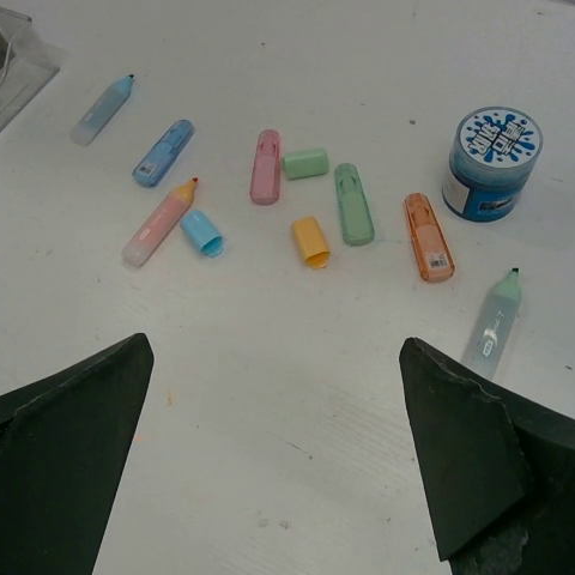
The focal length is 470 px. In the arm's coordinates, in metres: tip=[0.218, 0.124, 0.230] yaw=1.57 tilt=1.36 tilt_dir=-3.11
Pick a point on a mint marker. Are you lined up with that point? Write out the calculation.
Mint marker: pixel (501, 306)
Where the gripper would land, going straight down: (327, 451)
Gap right in the image ≈ 0.137 m
Gap up in the image ≈ 0.101 m
Image right, in the arm's axes = (cos(yaw), sin(yaw)) = (cos(1.57), sin(1.57)) = (0.001, 1.000)
Image up, in the arm's axes = (-sin(yaw), cos(yaw)) = (-1.000, 0.001)
Move = gap right × image right + gap up × image up = 0.137 × (0.001, 1.000) + 0.101 × (-1.000, 0.001) = (-0.101, 0.137) m
New position = tip + move = (0.218, 0.124) + (-0.101, 0.137) = (0.117, 0.261) m
Distance to move = √((-0.101)² + 0.137²) = 0.170 m
Lined up (within 0.02 m)? 0.170 ≥ 0.02, so no
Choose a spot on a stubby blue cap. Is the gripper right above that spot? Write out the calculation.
Stubby blue cap: pixel (205, 238)
Where the gripper would land, going straight down: (327, 451)
Gap right in the image ≈ -0.101 m
Gap up in the image ≈ 0.177 m
Image right, in the arm's axes = (cos(yaw), sin(yaw)) = (cos(1.57), sin(1.57)) = (0.001, 1.000)
Image up, in the arm's axes = (-sin(yaw), cos(yaw)) = (-1.000, 0.001)
Move = gap right × image right + gap up × image up = -0.101 × (0.001, 1.000) + 0.177 × (-1.000, 0.001) = (-0.177, -0.101) m
New position = tip + move = (0.218, 0.124) + (-0.177, -0.101) = (0.041, 0.023) m
Distance to move = √((-0.177)² + (-0.101)²) = 0.204 m
Lined up (within 0.02 m)? 0.204 ≥ 0.02, so no
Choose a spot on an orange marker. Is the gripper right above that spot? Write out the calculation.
Orange marker: pixel (431, 250)
Where the gripper would land, going straight down: (327, 451)
Gap right in the image ≈ 0.091 m
Gap up in the image ≈ 0.152 m
Image right, in the arm's axes = (cos(yaw), sin(yaw)) = (cos(1.57), sin(1.57)) = (0.001, 1.000)
Image up, in the arm's axes = (-sin(yaw), cos(yaw)) = (-1.000, 0.001)
Move = gap right × image right + gap up × image up = 0.091 × (0.001, 1.000) + 0.152 × (-1.000, 0.001) = (-0.152, 0.091) m
New position = tip + move = (0.218, 0.124) + (-0.152, 0.091) = (0.066, 0.215) m
Distance to move = √((-0.152)² + 0.091²) = 0.177 m
Lined up (within 0.02 m)? 0.177 ≥ 0.02, so no
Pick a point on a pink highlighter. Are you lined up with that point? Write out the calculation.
Pink highlighter: pixel (266, 173)
Where the gripper would land, going straight down: (327, 451)
Gap right in the image ≈ -0.049 m
Gap up in the image ≈ 0.247 m
Image right, in the arm's axes = (cos(yaw), sin(yaw)) = (cos(1.57), sin(1.57)) = (0.001, 1.000)
Image up, in the arm's axes = (-sin(yaw), cos(yaw)) = (-1.000, 0.001)
Move = gap right × image right + gap up × image up = -0.049 × (0.001, 1.000) + 0.247 × (-1.000, 0.001) = (-0.247, -0.049) m
New position = tip + move = (0.218, 0.124) + (-0.247, -0.049) = (-0.029, 0.075) m
Distance to move = √((-0.247)² + (-0.049)²) = 0.252 m
Lined up (within 0.02 m)? 0.252 ≥ 0.02, so no
